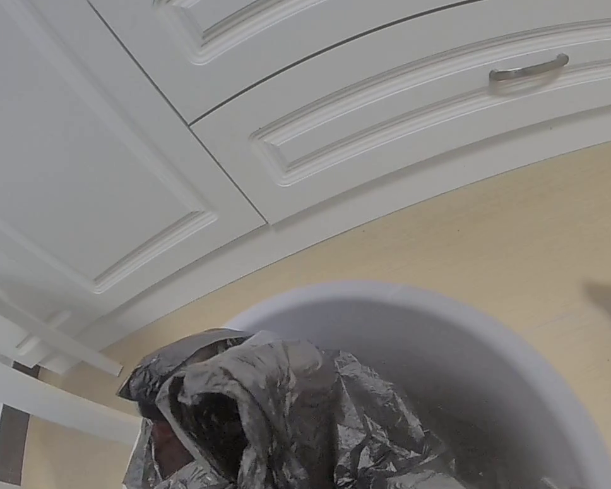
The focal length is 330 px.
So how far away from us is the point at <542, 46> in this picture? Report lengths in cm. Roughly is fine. approximately 31 centimeters
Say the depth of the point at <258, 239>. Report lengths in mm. approximately 533 millimeters
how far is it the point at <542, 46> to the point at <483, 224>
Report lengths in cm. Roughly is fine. approximately 25 centimeters
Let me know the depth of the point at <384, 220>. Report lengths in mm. approximately 512 millimeters
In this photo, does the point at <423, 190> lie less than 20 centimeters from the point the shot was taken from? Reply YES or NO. NO
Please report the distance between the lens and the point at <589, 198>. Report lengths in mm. approximately 357 millimeters
